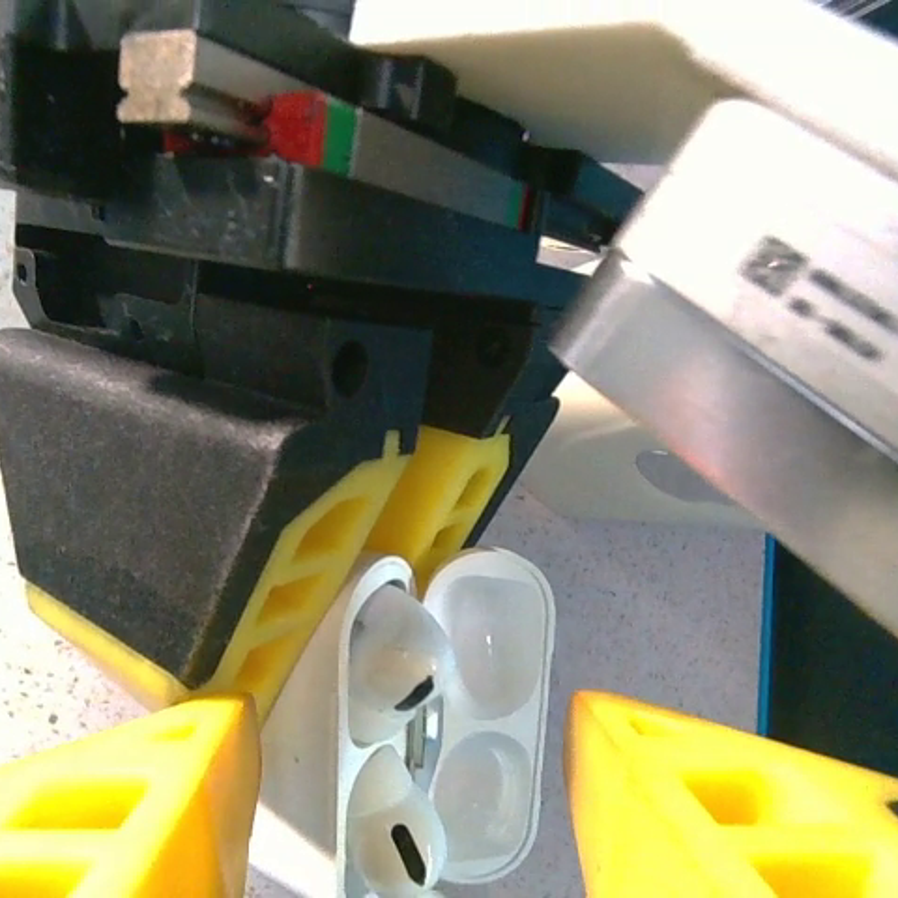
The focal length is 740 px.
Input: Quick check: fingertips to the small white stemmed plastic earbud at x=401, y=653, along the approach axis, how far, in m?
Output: 0.015
